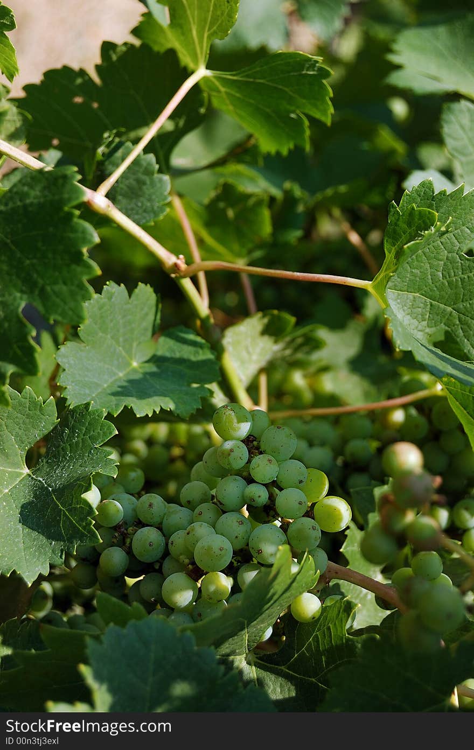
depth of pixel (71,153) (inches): 19
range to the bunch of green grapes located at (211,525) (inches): 15
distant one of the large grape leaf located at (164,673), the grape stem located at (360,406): grape stem
